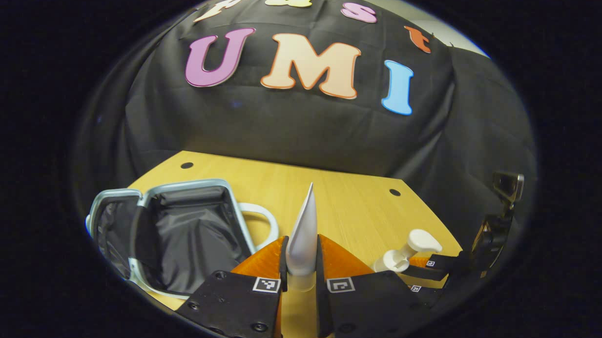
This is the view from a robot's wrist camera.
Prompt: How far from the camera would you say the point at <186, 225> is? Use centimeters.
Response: 25.7 cm

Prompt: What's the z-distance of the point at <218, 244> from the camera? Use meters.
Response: 0.245 m

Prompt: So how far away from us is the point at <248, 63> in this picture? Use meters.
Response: 0.419 m

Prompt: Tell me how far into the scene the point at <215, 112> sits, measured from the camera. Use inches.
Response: 19.9 in

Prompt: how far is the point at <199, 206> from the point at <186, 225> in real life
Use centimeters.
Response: 7.3 cm

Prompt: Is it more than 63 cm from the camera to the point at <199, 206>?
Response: no

